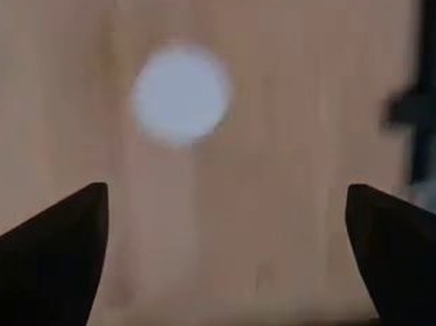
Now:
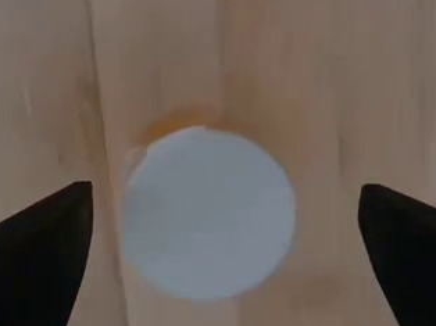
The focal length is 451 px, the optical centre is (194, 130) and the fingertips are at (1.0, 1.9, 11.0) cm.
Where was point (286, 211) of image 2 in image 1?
[223, 94]
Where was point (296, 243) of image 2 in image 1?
[231, 117]
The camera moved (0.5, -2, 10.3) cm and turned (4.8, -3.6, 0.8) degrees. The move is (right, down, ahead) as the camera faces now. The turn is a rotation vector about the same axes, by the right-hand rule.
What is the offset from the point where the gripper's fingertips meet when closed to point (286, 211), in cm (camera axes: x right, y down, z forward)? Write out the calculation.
Same point in image 1: (223, 94)
Lens distortion: small
With the camera's turn undone = (223, 94) rotated by (-4.8, 3.6, -0.8) degrees = (251, 131)
Parallax in y = 131 - 211 = -80 px
Pixels from centre = 131 - 130 = 1 px
Depth = (focal length · move down - pixels from centre · move ahead) / parallax = (451 · (-2) - 1 · 10.3) / (-80) = (-902 - 10.3) / (-80) = -912.3 / (-80) = 11.4 cm
Right of the camera = (x - centre x) · depth / focal length = (286 - 194) · 11.4 / 451 = 2.3 cm
Down from the camera = (y - centre y) · depth / focal length = (211 - 130) · 11.4 / 451 = 2.0 cm
Offset = (right, down, depth) - fingertips = (2.3, 2.0, 11.4) - (1.0, 1.9, 11.0) = (1.3, 0.1, 0.4) cm
If I closed now, would that point be between the fingertips? yes
